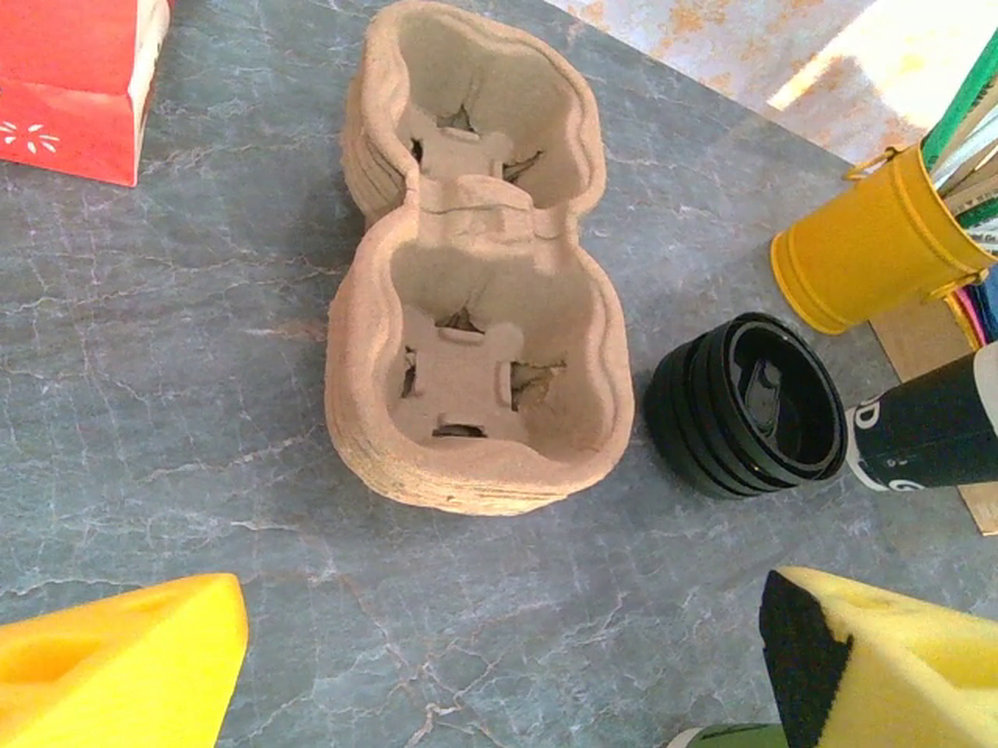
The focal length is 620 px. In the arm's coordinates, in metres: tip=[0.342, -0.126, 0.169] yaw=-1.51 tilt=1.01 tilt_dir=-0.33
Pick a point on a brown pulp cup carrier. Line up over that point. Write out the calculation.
Brown pulp cup carrier: pixel (468, 328)
Spot straight below the gripper: (276, 639)
Offset right in the image: about 0.053 m
Offset up in the image: about 0.121 m
Image right, in the arm's axes = (cos(yaw), sin(yaw)) = (cos(-1.51), sin(-1.51)) = (0.061, -0.998)
Image up, in the arm's axes = (-sin(yaw), cos(yaw)) = (0.998, 0.061)
Move = offset right * image right + offset up * image up = 0.053 * (0.061, -0.998) + 0.121 * (0.998, 0.061) = (0.124, -0.046) m
Target = tip + move = (0.342, -0.126) + (0.124, -0.046) = (0.466, -0.172) m
Length of the move = sqrt(0.124^2 + (-0.046)^2) = 0.132 m
Lined up to begin with (within 0.02 m)? 0.132 >= 0.02, so no
